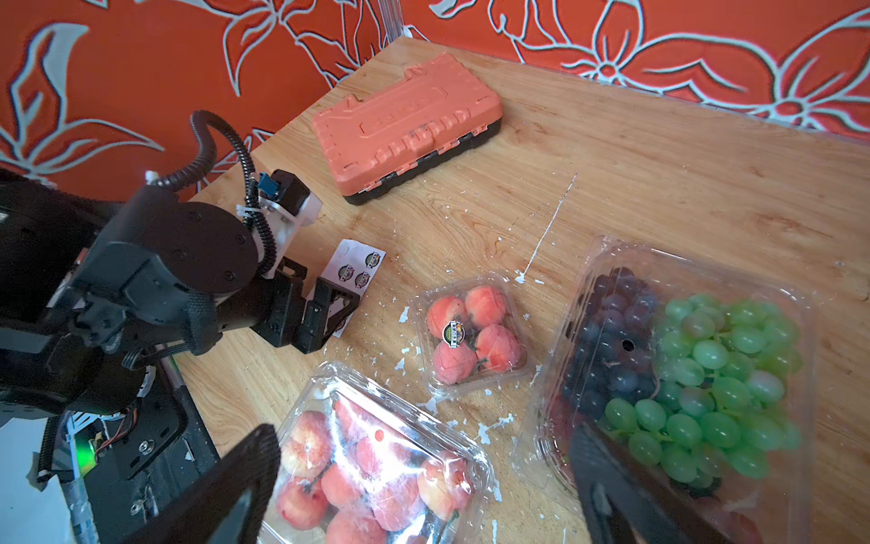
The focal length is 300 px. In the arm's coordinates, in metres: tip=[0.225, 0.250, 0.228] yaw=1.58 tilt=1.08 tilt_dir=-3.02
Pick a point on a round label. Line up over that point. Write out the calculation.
Round label: pixel (454, 330)
Spot straight below the gripper: (471, 470)
Error right in the image ≈ -0.009 m
Error up in the image ≈ 0.107 m
Image right, in the arm's axes = (cos(yaw), sin(yaw)) = (cos(1.58), sin(1.58)) = (-0.009, 1.000)
Image up, in the arm's axes = (-sin(yaw), cos(yaw)) = (-1.000, -0.009)
Move = error right * image right + error up * image up = -0.009 * (-0.009, 1.000) + 0.107 * (-1.000, -0.009) = (-0.107, -0.010) m
New position = tip + move = (0.225, 0.250) + (-0.107, -0.010) = (0.118, 0.240) m
Distance to move = sqrt((-0.107)^2 + (-0.010)^2) = 0.107 m
Lined up before moving (within 0.02 m)? 0.107 >= 0.02, so no
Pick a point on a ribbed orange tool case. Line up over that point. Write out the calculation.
Ribbed orange tool case: pixel (409, 126)
Spot straight below the gripper: (471, 470)
Error right in the image ≈ -0.059 m
Error up in the image ≈ 0.397 m
Image right, in the arm's axes = (cos(yaw), sin(yaw)) = (cos(1.58), sin(1.58)) = (-0.009, 1.000)
Image up, in the arm's axes = (-sin(yaw), cos(yaw)) = (-1.000, -0.009)
Move = error right * image right + error up * image up = -0.059 * (-0.009, 1.000) + 0.397 * (-1.000, -0.009) = (-0.396, -0.063) m
New position = tip + move = (0.225, 0.250) + (-0.396, -0.063) = (-0.171, 0.187) m
Distance to move = sqrt((-0.396)^2 + (-0.063)^2) = 0.401 m
Lined up before moving (within 0.02 m)? 0.401 >= 0.02, so no
